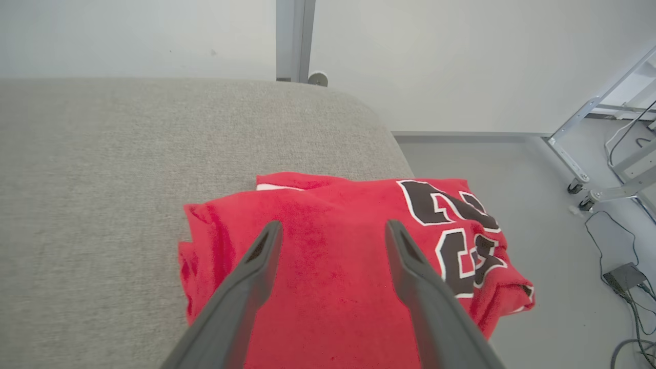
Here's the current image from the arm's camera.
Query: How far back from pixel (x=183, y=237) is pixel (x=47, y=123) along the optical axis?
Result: 43 mm
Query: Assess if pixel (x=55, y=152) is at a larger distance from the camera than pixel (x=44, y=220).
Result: yes
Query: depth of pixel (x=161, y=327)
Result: 152 mm
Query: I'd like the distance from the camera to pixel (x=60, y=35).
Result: 337 mm
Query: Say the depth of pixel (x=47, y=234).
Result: 167 mm
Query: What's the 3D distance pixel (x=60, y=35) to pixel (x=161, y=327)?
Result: 448 mm
